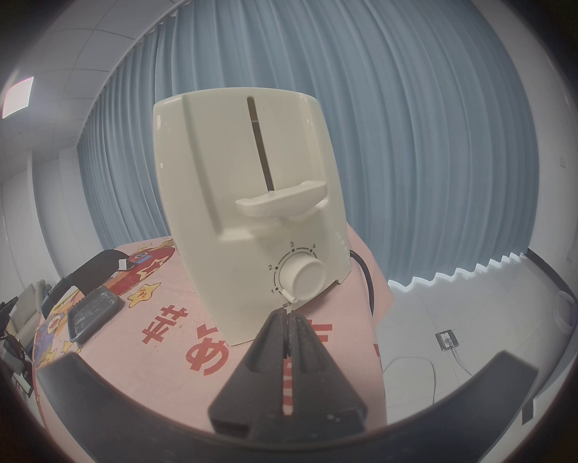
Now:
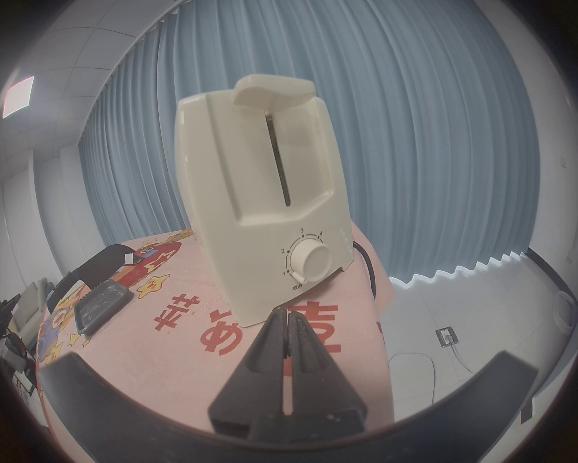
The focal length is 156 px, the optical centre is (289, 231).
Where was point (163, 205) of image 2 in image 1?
[159, 208]
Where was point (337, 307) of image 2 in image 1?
[330, 327]
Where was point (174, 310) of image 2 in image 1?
[162, 322]
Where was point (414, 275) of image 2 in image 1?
[414, 278]
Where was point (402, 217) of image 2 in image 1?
[401, 220]
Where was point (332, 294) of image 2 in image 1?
[326, 311]
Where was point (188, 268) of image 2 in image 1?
[179, 277]
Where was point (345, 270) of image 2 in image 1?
[341, 282]
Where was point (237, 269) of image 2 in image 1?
[219, 288]
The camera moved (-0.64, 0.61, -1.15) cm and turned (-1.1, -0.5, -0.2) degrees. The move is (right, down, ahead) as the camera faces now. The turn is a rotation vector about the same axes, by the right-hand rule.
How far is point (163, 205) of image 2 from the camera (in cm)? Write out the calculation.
Match in image 1: (159, 208)
Lens distortion: too large to triangulate
Estimated depth ≈ 110.8 cm
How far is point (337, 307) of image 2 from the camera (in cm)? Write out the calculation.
Match in image 1: (330, 327)
Lens distortion: too large to triangulate
Estimated depth ≈ 11.0 cm
